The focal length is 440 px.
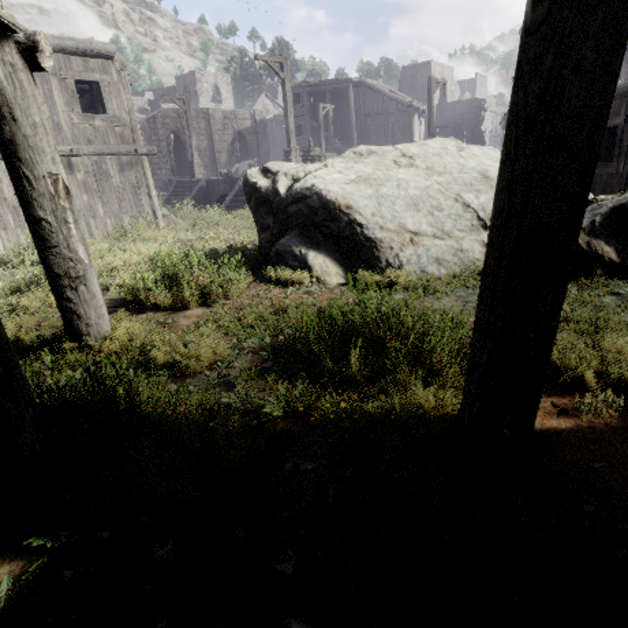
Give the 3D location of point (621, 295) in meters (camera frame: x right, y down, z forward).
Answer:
(3.98, -0.23, 5.37)

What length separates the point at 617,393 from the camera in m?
3.16

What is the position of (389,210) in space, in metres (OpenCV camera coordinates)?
(1.28, -1.71, 7.23)

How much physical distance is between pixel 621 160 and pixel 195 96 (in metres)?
66.9

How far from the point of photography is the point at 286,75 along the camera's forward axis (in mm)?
18553

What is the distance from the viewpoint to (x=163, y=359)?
14.0ft

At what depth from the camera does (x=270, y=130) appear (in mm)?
60195

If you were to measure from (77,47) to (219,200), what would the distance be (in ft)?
36.7

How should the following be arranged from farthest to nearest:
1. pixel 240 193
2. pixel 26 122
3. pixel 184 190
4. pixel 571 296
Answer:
pixel 184 190 → pixel 240 193 → pixel 571 296 → pixel 26 122

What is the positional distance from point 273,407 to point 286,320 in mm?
1977

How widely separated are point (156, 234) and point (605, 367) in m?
12.9

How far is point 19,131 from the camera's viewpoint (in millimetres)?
4021

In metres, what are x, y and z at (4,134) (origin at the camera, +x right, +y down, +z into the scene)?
(-2.66, -1.55, 4.01)

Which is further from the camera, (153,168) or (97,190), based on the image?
(153,168)

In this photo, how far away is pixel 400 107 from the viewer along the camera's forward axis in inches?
1580

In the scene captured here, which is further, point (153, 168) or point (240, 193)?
point (153, 168)

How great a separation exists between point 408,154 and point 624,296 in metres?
5.00

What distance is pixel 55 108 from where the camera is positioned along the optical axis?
1331 centimetres

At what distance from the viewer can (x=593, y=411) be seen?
9.64ft

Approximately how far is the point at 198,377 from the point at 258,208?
5.06 meters

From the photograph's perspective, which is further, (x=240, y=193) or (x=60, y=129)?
(x=240, y=193)

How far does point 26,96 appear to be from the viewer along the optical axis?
4.02 m

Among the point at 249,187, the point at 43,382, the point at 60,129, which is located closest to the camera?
the point at 43,382
